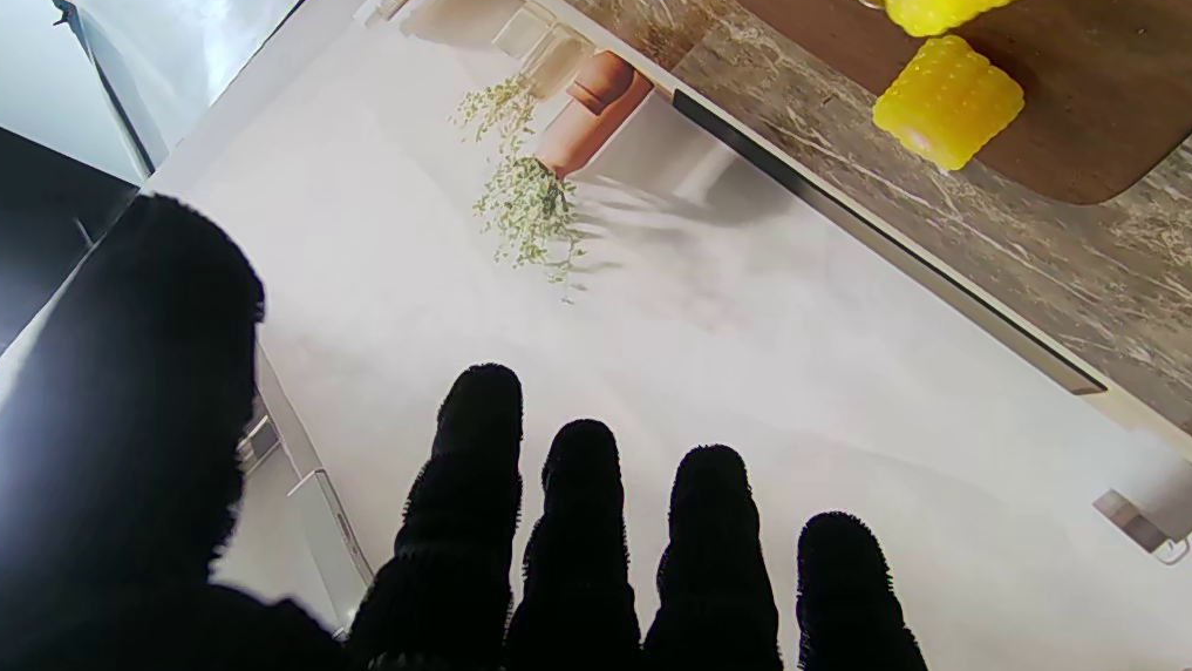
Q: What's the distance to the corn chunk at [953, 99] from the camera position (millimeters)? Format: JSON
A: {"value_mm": 248}
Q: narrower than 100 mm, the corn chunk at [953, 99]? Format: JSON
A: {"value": true}
